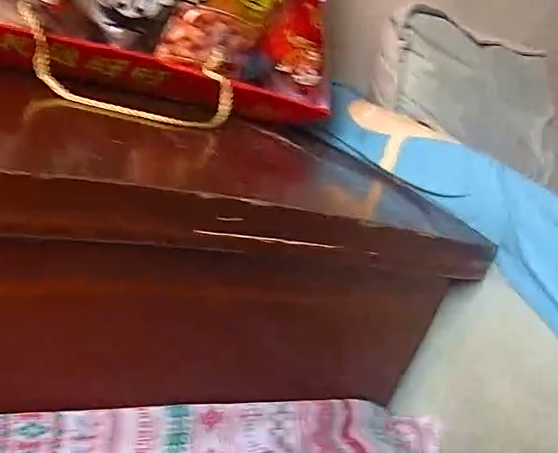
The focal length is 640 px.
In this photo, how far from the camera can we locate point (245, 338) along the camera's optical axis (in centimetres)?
37.6

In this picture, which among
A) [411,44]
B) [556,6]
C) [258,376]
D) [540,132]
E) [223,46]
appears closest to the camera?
[258,376]

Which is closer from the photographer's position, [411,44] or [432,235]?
[432,235]

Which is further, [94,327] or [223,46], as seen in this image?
[223,46]

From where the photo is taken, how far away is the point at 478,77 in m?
0.766

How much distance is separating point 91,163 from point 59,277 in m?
0.055

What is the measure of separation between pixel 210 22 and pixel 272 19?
59 millimetres

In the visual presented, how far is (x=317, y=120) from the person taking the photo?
1.927 ft

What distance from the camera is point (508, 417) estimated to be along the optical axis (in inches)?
18.12

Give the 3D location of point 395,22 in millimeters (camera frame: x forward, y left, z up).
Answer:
(694, -139, 236)

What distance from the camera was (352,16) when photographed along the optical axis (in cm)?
79.2

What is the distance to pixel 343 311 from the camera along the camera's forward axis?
42.4cm

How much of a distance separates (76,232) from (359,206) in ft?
0.649

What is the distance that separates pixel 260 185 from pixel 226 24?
204 millimetres

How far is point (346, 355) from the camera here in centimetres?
45.2

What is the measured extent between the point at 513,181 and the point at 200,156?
279 millimetres

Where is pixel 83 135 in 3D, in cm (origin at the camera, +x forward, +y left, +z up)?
(32.5, 10.1, 5.1)

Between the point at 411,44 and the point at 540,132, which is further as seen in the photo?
the point at 540,132

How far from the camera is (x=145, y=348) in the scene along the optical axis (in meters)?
0.332

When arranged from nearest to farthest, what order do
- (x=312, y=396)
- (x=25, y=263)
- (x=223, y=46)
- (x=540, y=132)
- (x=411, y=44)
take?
(x=25, y=263)
(x=312, y=396)
(x=223, y=46)
(x=411, y=44)
(x=540, y=132)

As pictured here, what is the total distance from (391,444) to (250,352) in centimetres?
16.2

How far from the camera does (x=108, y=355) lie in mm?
319

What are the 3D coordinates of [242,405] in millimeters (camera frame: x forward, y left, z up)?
(397, 23, -115)
